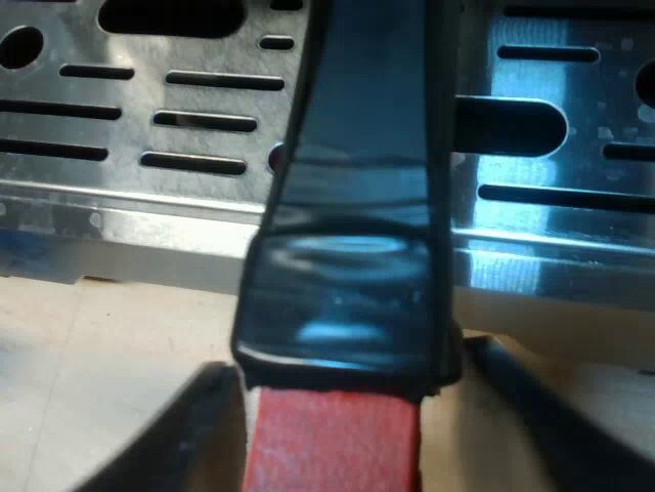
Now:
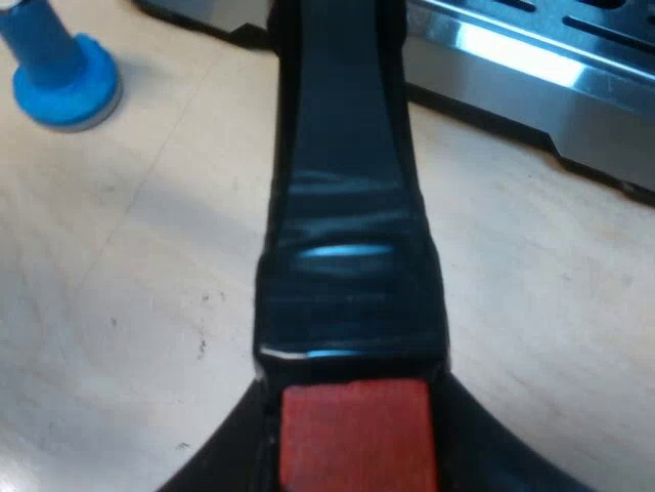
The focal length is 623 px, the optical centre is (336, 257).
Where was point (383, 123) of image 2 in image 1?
moved
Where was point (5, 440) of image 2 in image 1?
out of view
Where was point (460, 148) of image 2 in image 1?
hidden
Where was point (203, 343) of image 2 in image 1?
out of view
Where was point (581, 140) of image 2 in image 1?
[549, 322]
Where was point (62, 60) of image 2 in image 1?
out of view
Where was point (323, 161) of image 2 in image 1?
moved
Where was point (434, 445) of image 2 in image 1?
on the gripper
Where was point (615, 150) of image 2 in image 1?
[601, 328]
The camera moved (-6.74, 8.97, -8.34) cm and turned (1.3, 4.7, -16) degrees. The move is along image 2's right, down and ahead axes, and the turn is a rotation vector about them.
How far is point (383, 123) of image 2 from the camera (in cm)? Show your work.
Match in image 1: it moved, so can't triangulate
Estimated depth ≈ 10.3 cm
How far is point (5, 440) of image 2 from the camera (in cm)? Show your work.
Match in image 1: out of view, so can't triangulate
Estimated depth ≈ 26.4 cm
